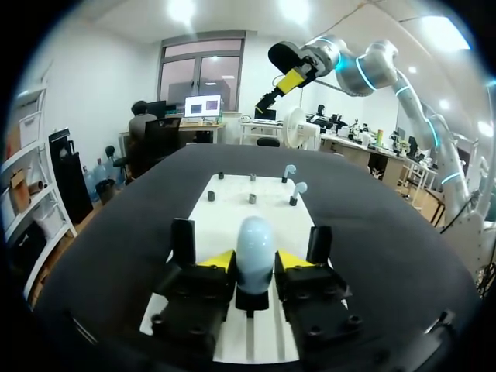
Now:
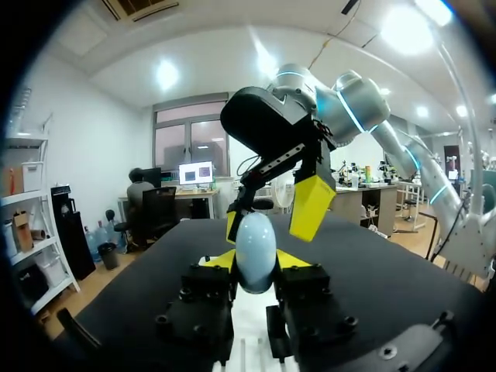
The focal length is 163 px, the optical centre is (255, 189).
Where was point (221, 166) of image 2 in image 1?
[228, 102]
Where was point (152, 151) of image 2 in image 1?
[157, 85]
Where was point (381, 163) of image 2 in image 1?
[394, 133]
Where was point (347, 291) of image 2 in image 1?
[375, 231]
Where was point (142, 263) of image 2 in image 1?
[142, 184]
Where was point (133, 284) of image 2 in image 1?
[128, 206]
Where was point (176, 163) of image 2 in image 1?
[182, 97]
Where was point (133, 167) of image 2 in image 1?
[137, 100]
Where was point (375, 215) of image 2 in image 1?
[378, 179]
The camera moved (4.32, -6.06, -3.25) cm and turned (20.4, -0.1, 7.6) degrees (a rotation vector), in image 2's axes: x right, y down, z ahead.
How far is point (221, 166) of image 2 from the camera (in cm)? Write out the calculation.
Match in image 1: (228, 102)
Lens distortion: too large to triangulate
Depth by eye ≈ 284.8 cm
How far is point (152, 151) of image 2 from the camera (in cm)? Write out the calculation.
Match in image 1: (157, 85)
Lens distortion: too large to triangulate
Depth by eye ≈ 273.2 cm
